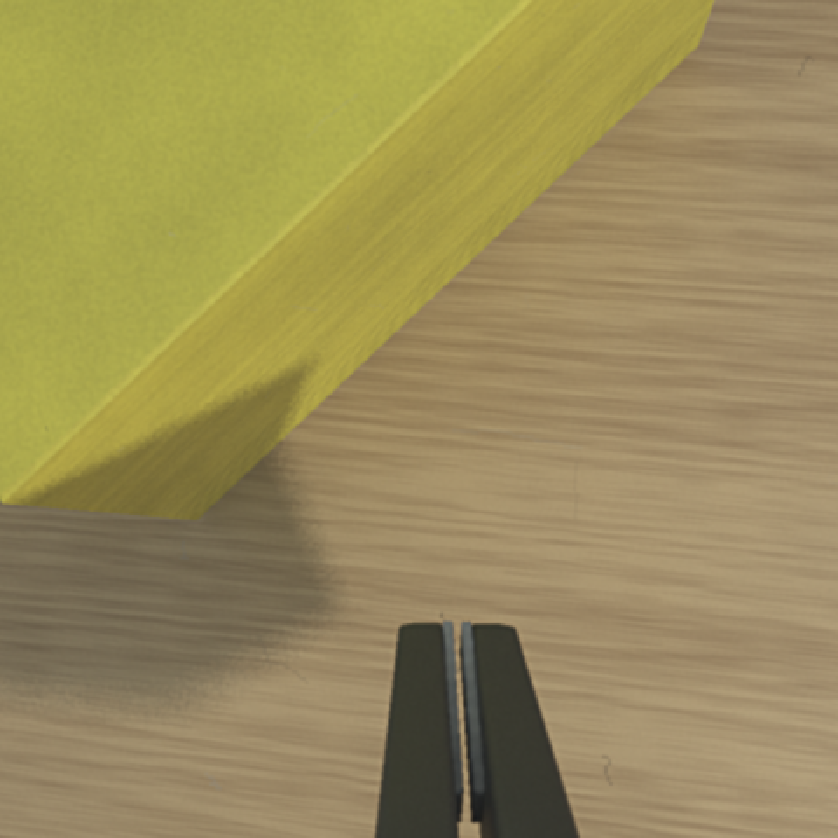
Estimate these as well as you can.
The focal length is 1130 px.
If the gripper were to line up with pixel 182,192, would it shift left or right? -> left
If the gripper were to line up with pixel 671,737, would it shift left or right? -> right
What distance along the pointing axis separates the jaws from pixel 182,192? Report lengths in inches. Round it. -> 2 inches
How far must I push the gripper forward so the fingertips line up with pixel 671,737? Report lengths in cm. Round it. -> 5 centimeters
